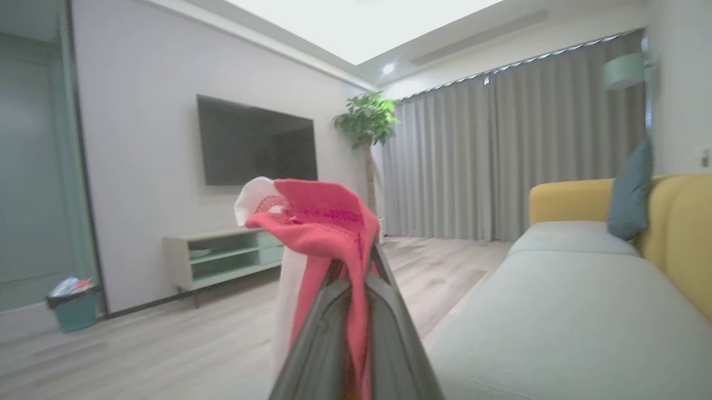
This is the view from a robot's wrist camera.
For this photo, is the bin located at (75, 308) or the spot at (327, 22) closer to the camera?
bin located at (75, 308)

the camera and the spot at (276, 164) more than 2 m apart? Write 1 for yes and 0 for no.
1

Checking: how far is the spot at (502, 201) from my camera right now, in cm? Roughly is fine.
330

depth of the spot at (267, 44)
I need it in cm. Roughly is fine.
267

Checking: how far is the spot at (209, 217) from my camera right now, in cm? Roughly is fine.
227

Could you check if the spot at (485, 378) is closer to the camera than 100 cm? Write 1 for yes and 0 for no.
1

